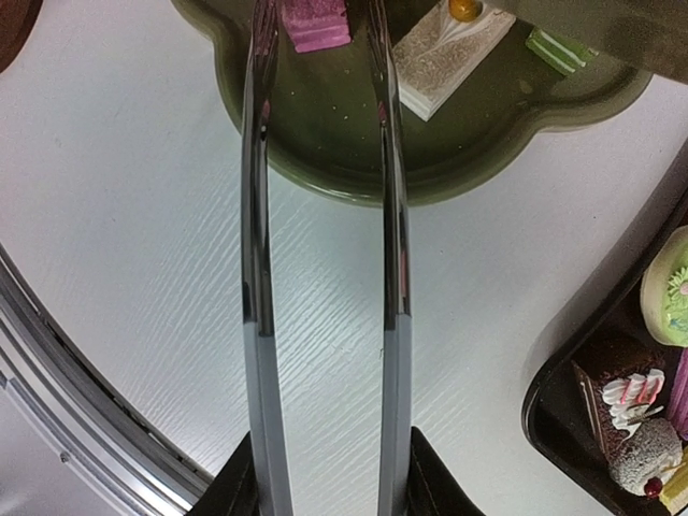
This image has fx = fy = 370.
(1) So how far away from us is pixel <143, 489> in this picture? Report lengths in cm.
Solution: Pixel <143, 489> sits about 22.3cm away.
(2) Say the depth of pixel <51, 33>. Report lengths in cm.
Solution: Somewhere near 17.8cm.
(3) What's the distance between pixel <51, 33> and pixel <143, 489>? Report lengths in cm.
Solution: About 35.3cm apart.
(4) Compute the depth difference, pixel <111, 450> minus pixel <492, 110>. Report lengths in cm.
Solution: It's 6.6cm farther away.
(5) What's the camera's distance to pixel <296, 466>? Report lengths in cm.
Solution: The camera is 21.0cm from pixel <296, 466>.
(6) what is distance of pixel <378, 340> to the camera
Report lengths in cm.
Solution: Pixel <378, 340> sits about 18.6cm away.
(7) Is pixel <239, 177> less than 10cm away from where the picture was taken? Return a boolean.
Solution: False
